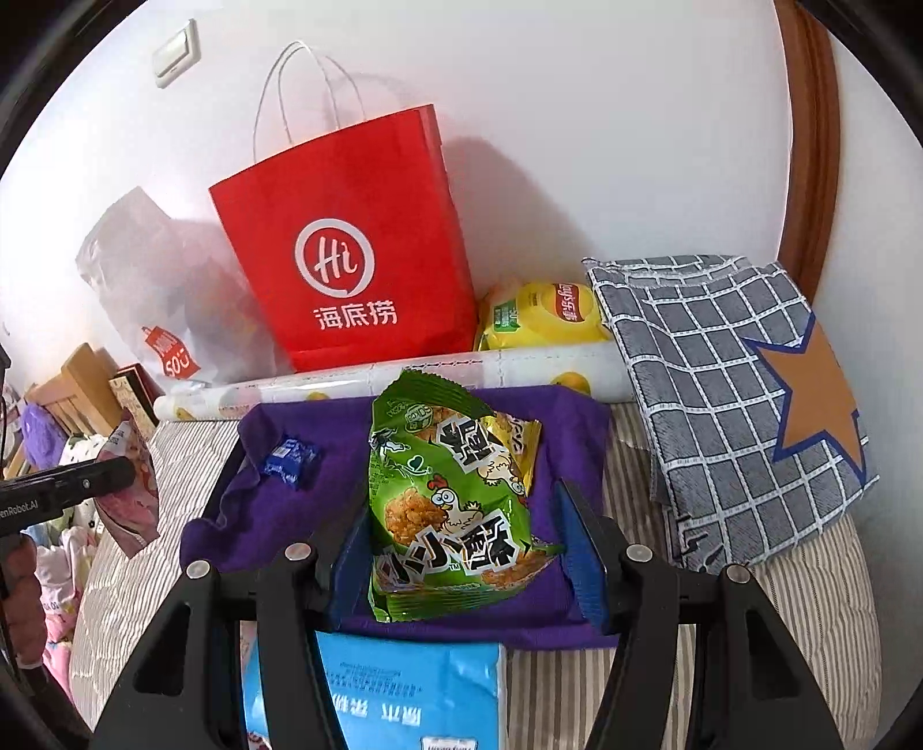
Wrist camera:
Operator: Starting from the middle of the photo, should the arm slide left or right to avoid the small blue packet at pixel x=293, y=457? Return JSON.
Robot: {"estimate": "right"}
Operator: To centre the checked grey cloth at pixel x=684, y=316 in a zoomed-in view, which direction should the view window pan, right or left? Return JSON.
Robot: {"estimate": "right"}
